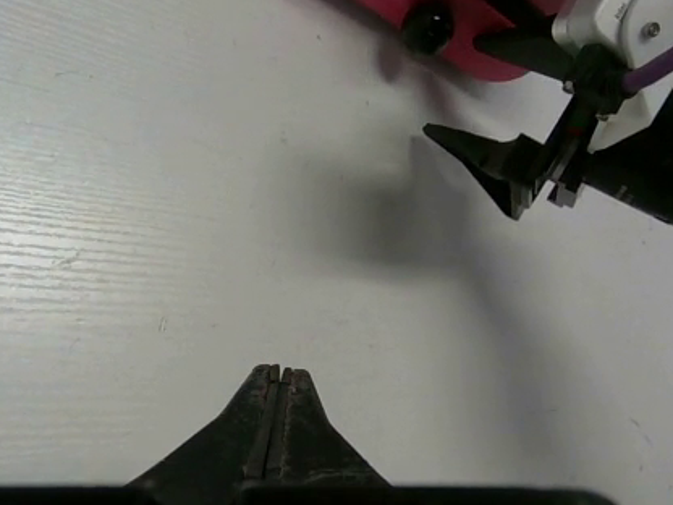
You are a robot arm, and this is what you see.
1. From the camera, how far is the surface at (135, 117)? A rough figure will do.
I'd estimate 292 millimeters.
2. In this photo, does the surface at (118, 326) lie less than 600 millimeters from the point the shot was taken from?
yes
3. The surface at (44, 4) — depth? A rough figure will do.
About 275 millimeters.
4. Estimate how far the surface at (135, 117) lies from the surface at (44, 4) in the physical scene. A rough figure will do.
Straight line: 58 millimeters.
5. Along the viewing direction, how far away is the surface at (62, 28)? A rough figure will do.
Close to 278 millimeters.
